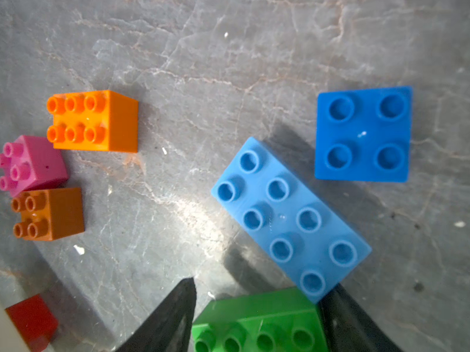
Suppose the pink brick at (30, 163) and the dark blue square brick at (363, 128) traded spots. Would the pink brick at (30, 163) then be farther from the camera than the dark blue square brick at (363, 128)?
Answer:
No.
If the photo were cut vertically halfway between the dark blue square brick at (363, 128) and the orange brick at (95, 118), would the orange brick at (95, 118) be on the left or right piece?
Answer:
Left.
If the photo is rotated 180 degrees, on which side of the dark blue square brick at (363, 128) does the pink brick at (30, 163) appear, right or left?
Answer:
Right.
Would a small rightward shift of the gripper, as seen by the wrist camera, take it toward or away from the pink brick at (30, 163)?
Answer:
Away from.
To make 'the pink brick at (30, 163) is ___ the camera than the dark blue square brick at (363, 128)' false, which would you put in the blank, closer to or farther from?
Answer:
Closer to.
